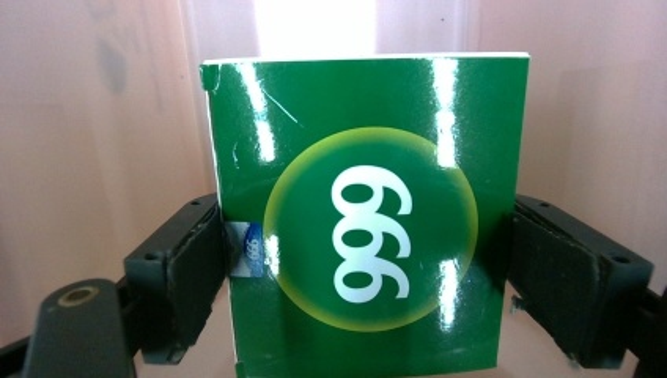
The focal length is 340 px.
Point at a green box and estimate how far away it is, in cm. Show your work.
Position in the image: (367, 145)
Endpoints: (226, 220), (510, 212)
Size in the image = sqrt((510 - 226)^2 + (220 - 212)^2) = 284 px
True size: about 7.2 cm
Distance = focal length * true size / size in the image = 340 * 7.2 / 284 = 8.6 cm
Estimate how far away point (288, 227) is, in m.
0.085
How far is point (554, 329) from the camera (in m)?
0.074
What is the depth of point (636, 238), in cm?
21.1
